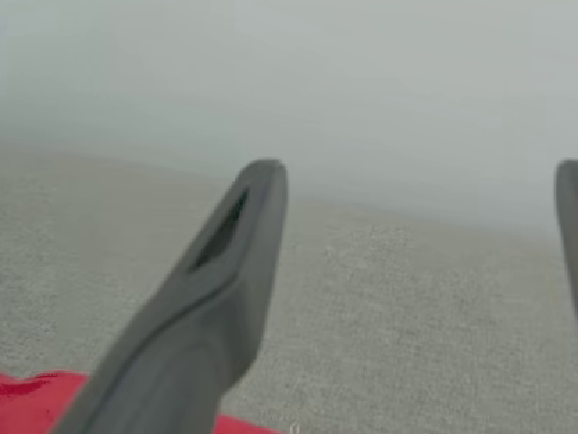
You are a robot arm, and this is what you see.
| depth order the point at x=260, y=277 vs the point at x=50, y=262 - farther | the point at x=50, y=262 |
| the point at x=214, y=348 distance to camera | 8.3 cm |
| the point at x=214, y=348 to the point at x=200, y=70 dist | 59.9 cm |
